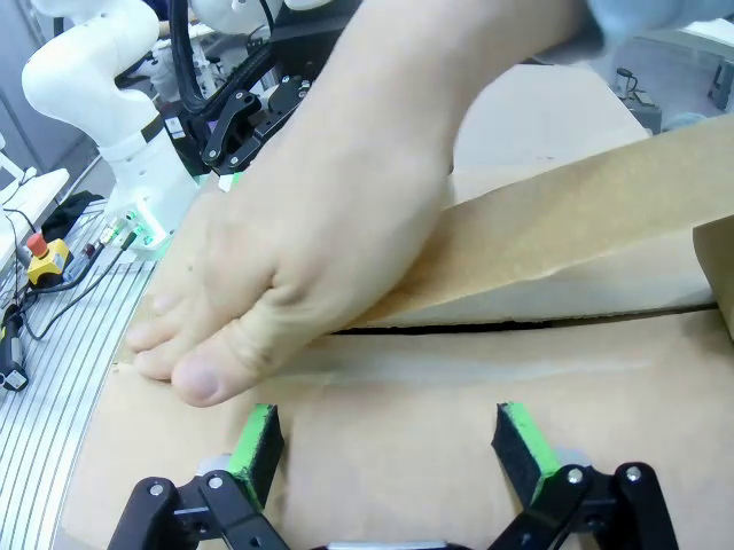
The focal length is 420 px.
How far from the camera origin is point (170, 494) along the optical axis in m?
0.088

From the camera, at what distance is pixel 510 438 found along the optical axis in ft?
0.382

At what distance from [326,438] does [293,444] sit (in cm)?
1.3

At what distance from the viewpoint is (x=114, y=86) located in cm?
44.5

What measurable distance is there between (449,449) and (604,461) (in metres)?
0.057

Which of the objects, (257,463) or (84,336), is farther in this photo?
(84,336)

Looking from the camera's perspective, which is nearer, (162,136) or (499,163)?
(499,163)

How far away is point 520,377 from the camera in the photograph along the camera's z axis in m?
0.148

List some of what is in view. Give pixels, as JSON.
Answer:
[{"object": "tape strip", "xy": [574, 218]}]

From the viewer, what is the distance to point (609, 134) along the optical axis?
1.475 feet

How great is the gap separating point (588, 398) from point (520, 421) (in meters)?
0.042

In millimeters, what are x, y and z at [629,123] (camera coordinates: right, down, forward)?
(364, -224, 466)

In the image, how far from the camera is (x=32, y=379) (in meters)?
0.496

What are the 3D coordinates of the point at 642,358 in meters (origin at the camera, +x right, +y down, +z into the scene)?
(0.112, 0.030, 0.141)

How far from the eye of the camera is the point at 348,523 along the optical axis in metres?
0.122

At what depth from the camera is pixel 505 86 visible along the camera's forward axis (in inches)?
22.41

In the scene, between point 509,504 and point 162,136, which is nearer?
point 509,504

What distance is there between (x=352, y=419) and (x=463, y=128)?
1.454ft
